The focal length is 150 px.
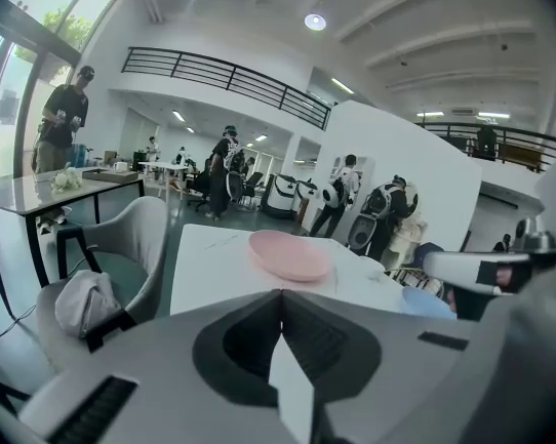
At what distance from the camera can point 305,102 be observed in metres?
3.59

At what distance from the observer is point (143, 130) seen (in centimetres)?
405.2

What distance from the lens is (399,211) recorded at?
5.198 feet

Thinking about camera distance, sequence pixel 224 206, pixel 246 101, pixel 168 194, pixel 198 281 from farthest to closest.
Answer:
pixel 246 101, pixel 224 206, pixel 168 194, pixel 198 281

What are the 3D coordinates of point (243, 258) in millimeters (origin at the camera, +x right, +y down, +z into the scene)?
(-88, 95, 388)

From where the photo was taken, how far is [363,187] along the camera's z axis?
8.631ft

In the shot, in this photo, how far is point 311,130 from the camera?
3881mm

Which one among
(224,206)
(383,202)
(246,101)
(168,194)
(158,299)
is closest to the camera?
(158,299)

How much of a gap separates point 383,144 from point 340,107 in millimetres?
2021

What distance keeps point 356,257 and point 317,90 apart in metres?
7.09

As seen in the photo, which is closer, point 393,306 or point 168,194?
point 393,306

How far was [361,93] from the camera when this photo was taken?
3.91 meters

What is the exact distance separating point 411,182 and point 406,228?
0.75 meters

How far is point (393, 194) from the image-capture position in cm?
161.0

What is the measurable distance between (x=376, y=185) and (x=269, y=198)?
2.33m

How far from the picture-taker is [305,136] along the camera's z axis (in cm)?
390.1

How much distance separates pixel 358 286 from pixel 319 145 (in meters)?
4.57

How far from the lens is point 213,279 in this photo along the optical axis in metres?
0.28

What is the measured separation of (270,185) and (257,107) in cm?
202.0

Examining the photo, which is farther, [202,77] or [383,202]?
[202,77]

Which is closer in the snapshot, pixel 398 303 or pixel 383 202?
pixel 398 303

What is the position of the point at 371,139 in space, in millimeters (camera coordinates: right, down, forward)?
(1899, -1640, 2600)

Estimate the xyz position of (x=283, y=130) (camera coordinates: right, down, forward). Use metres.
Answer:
(0.159, -2.541, 3.894)
